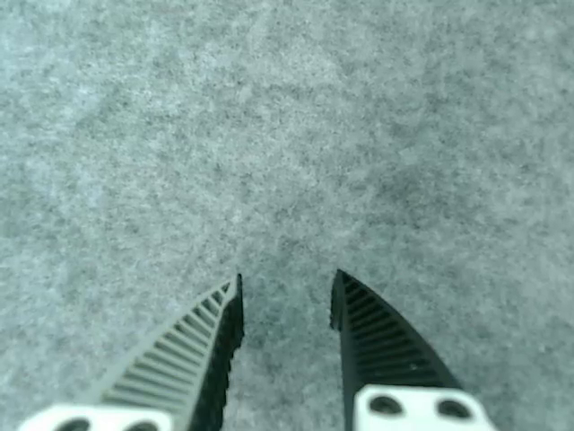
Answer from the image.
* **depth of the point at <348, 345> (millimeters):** 92
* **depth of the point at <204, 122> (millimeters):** 148
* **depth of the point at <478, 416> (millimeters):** 67
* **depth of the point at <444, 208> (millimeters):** 155
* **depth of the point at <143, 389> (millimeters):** 81
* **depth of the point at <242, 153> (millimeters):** 150
